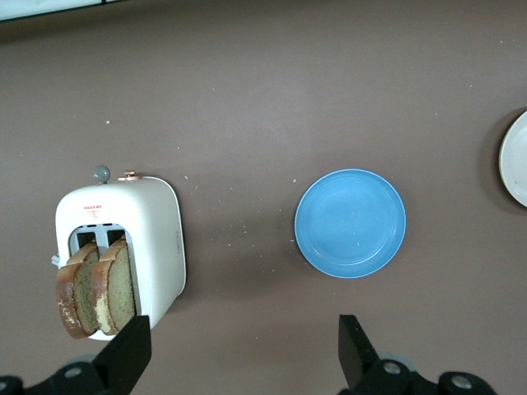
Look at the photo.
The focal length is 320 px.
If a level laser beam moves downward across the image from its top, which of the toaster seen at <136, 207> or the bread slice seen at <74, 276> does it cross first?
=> the toaster
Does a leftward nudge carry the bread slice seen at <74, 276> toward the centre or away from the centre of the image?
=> away from the centre
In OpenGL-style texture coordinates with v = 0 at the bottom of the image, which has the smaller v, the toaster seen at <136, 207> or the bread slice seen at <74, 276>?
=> the bread slice
